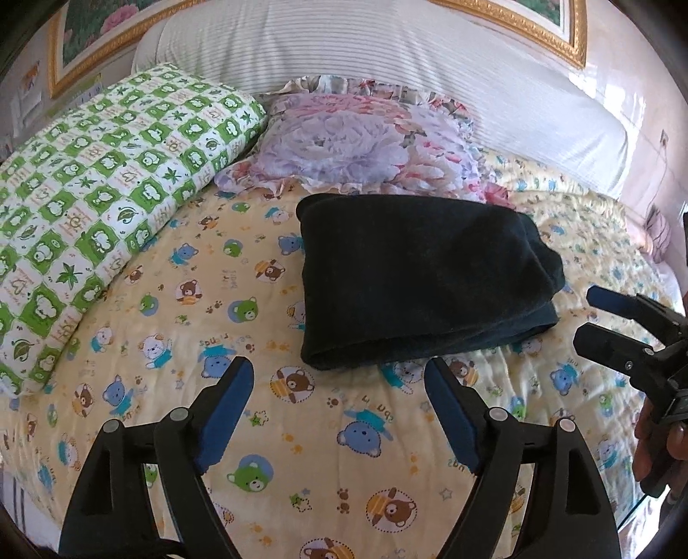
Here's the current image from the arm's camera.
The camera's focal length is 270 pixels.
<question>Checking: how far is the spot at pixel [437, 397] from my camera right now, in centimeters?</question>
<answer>9.8</answer>
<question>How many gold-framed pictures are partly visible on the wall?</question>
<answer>Two gold-framed pictures are partly visible.</answer>
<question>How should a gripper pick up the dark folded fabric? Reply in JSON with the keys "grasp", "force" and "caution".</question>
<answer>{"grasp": "pinch all the folded layers together at an edge", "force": "gentle but firm", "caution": "avoid catching the bedsheet underneath or letting the fabric unfold"}</answer>
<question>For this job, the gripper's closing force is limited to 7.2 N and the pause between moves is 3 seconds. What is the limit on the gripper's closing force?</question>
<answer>7.2 N</answer>
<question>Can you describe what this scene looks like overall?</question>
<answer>A bed is covered with a pale yellow sheet printed with cartoon animals, and a dark folded piece of fabric lies on it. A green and white checked pillow and a floral pillow with ruffled edges are also on the bed, with gold-framed pictures on the wall behind. Black gripper fingers reach in from the bottom, and another gripper held by a hand is at the right.</answer>
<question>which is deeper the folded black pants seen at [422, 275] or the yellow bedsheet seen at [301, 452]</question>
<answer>folded black pants</answer>
